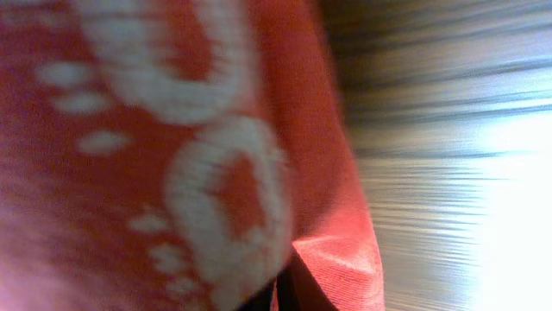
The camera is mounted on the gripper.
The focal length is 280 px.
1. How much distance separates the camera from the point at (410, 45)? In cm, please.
The depth is 6.1 centimetres.
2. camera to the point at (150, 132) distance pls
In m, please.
About 0.080 metres from the camera.
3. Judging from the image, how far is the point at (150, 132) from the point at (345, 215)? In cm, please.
It's about 6.6 centimetres.
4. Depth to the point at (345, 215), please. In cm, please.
Maybe 9.2 centimetres.
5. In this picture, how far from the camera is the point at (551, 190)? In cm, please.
I'd say 6.7 centimetres.
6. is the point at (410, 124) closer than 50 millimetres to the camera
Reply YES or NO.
NO
